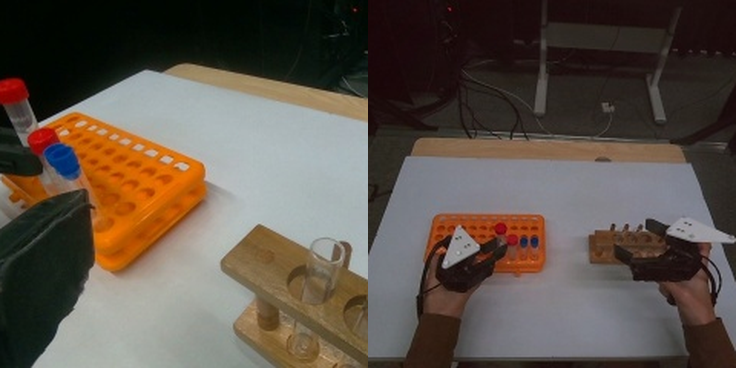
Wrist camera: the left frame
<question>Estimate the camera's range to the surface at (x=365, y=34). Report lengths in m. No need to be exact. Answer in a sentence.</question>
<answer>From the lens, the surface at (x=365, y=34) is about 1.81m away.</answer>
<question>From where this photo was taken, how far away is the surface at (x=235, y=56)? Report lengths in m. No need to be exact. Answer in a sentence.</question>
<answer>The surface at (x=235, y=56) appears at a camera distance of 1.62m.</answer>
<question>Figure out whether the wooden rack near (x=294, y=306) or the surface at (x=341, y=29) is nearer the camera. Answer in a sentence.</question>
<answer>Depth-wise, of the surface at (x=341, y=29) and the wooden rack near (x=294, y=306), the nearer is the wooden rack near (x=294, y=306).</answer>
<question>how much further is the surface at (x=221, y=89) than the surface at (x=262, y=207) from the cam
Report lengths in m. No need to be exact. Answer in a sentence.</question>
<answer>Compared with the surface at (x=262, y=207), the surface at (x=221, y=89) is farther from the lens by 0.22m.</answer>
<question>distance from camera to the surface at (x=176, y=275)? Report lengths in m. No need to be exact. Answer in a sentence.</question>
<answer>From where the picture was taken, the surface at (x=176, y=275) is about 0.28m away.</answer>
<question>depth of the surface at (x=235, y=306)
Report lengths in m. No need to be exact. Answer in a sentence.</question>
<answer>The range from the camera to the surface at (x=235, y=306) is 0.25m.</answer>
